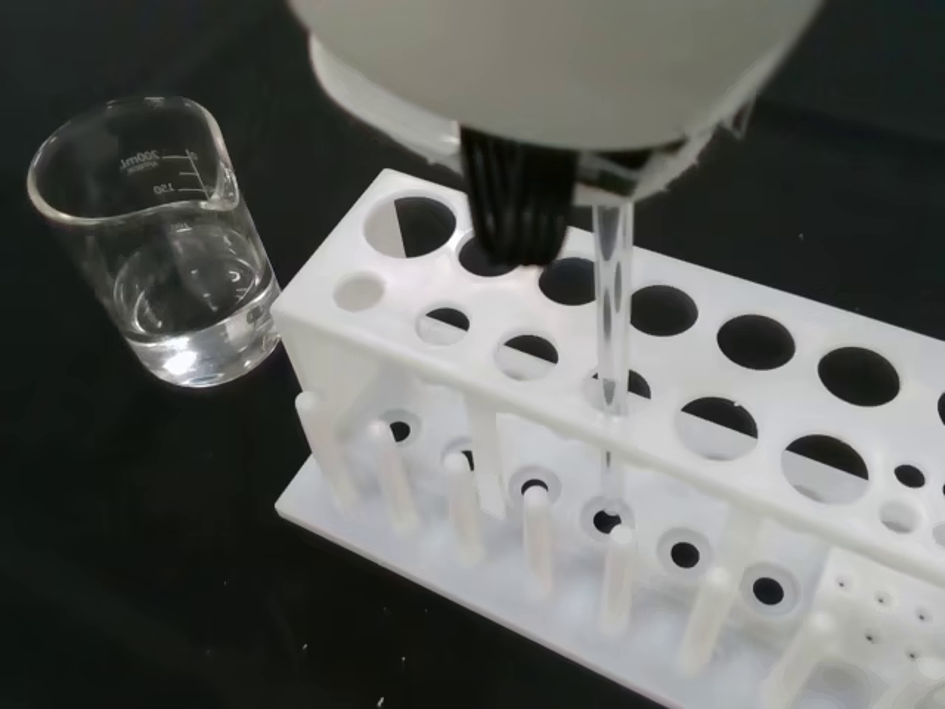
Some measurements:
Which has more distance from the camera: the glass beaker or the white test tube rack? The glass beaker
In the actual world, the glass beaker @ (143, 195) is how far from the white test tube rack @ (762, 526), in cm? 26.7 centimetres
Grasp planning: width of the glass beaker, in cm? 6.6 centimetres
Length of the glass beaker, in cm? 11.3 centimetres
